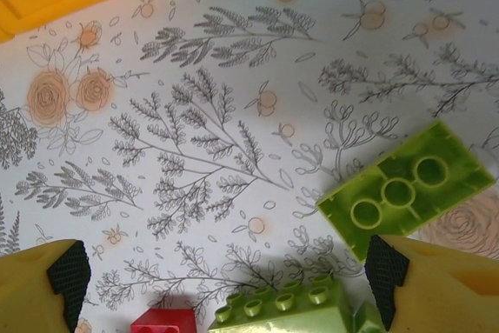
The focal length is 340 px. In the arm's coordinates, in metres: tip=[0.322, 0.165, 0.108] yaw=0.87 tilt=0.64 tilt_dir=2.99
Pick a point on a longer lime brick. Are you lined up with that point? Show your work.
Longer lime brick: at (282, 311)
Where the gripper would land if lowered straight down: (289, 205)
Offset right in the picture ≈ 0.000 m
Offset up in the picture ≈ -0.043 m
Picture right, in the arm's axes = (cos(yaw), sin(yaw)) = (cos(0.87), sin(0.87)) = (0.645, 0.764)
Picture up, in the arm's axes = (-sin(yaw), cos(yaw)) = (-0.764, 0.645)
Move = offset right × picture right + offset up × picture up = 0.000 × (0.645, 0.764) + (-0.043) × (-0.764, 0.645) = (0.033, -0.028) m
New position = tip + move = (0.322, 0.165) + (0.033, -0.028) = (0.355, 0.137) m
Length of the move = √(0.033² + (-0.028)²) = 0.043 m
Lined up (within 0.02 m)? 0.043 ≥ 0.02, so no
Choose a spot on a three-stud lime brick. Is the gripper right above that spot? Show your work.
Three-stud lime brick: at (408, 189)
Where the gripper would land if lowered straight down: (289, 205)
Offset right in the picture ≈ 0.055 m
Offset up in the picture ≈ 0.011 m
Picture right, in the arm's axes = (cos(yaw), sin(yaw)) = (cos(0.87), sin(0.87)) = (0.645, 0.764)
Picture up, in the arm's axes = (-sin(yaw), cos(yaw)) = (-0.764, 0.645)
Move = offset right × picture right + offset up × picture up = 0.055 × (0.645, 0.764) + 0.011 × (-0.764, 0.645) = (0.027, 0.049) m
New position = tip + move = (0.322, 0.165) + (0.027, 0.049) = (0.349, 0.214) m
Length of the move = √(0.027² + 0.049²) = 0.056 m
Lined up (within 0.02 m)? 0.056 ≥ 0.02, so no
